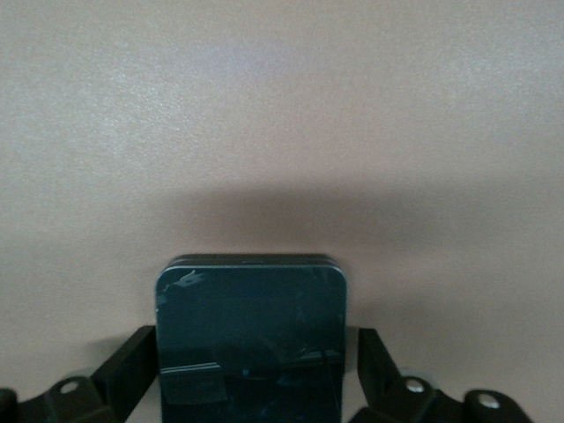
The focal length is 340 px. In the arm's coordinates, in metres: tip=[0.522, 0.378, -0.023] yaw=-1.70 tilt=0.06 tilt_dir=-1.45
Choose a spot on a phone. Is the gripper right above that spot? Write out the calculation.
Phone: pixel (251, 344)
Going straight down, the gripper lands at: (261, 336)
Error right in the image ≈ -0.004 m
Error up in the image ≈ 0.013 m, ignoring height (the point only appears below the landing spot because of the viewpoint)
Image right, in the arm's axes = (cos(yaw), sin(yaw)) = (cos(-1.70), sin(-1.70)) = (-0.129, -0.992)
Image up, in the arm's axes = (-sin(yaw), cos(yaw)) = (0.992, -0.129)
Move = error right × image right + error up × image up = -0.004 × (-0.129, -0.992) + 0.013 × (0.992, -0.129) = (0.013, 0.002) m
Goal = tip + move = (0.522, 0.378) + (0.013, 0.002) = (0.535, 0.380) m
Length of the move = √(0.013² + 0.002²) = 0.013 m
Lined up (within 0.02 m)? 0.013 < 0.02, so yes
